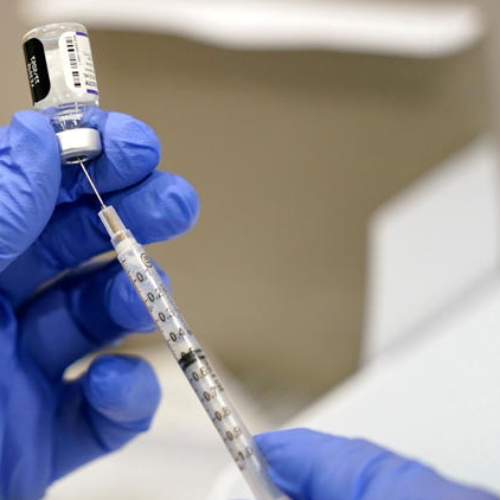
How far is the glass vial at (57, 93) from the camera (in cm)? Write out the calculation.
Edges: (52, 23), (79, 163)
Physical span: about 3.8 cm
Apparent span = sqrt((79 - 52)^2 + (163 - 23)^2) = 143 px
Focal length: about 1910 px
Depth = focal length * physical span / apparent span = 1910 * 3.8 / 143 = 50.8 cm
